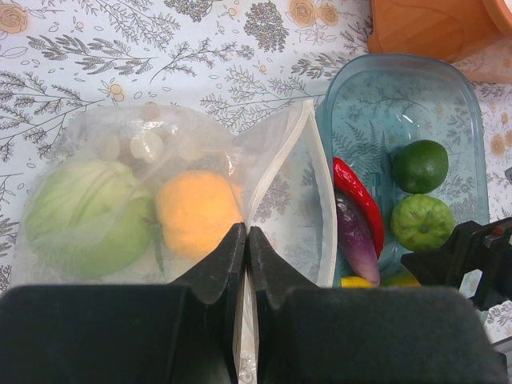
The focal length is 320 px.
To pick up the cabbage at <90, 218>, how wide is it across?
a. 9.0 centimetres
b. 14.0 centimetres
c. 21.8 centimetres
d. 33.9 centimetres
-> a
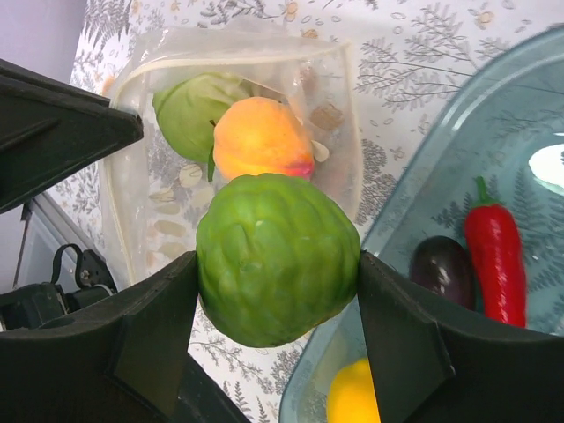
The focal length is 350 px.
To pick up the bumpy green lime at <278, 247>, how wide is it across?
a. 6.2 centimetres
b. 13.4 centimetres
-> a
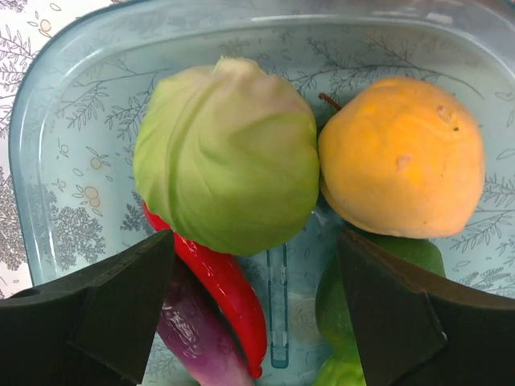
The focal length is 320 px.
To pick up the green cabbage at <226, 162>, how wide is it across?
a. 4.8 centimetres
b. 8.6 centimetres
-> b
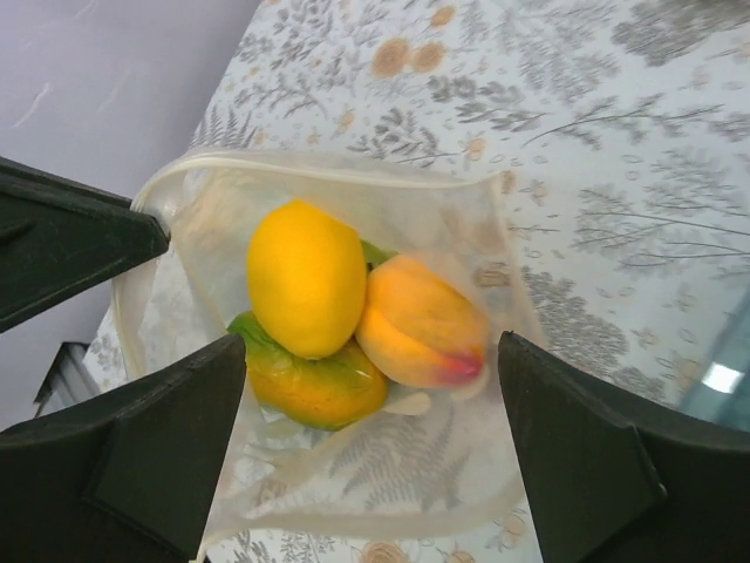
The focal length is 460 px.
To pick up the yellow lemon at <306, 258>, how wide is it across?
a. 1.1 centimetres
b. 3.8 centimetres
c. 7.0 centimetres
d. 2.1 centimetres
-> c
